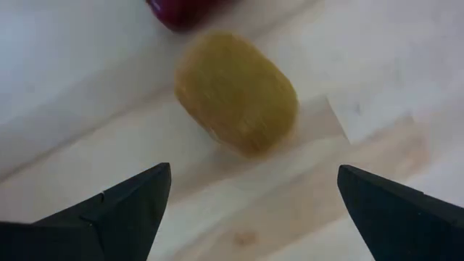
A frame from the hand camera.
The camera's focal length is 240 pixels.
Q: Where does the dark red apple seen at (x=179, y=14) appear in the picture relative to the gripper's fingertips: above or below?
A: The dark red apple seen at (x=179, y=14) appears above the gripper's fingertips in the picture.
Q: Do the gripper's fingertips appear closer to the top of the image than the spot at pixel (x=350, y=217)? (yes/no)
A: Yes.
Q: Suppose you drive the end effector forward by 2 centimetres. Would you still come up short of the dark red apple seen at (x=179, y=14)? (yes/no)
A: Yes.
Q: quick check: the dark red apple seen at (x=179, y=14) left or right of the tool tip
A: Left, I think.
